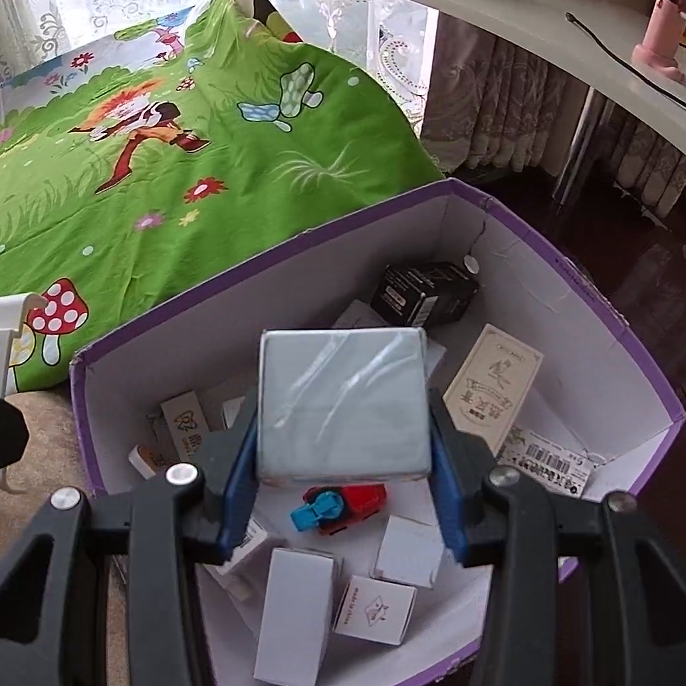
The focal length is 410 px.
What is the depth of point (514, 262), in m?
0.28
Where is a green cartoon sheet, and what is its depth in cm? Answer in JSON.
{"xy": [87, 189], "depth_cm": 32.3}
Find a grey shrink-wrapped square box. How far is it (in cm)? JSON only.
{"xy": [343, 402], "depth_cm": 9.8}
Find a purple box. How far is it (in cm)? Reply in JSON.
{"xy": [562, 326], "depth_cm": 26.2}
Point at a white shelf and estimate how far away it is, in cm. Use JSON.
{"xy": [605, 56], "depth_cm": 29.0}
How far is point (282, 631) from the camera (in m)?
0.16
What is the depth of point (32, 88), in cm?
48.8
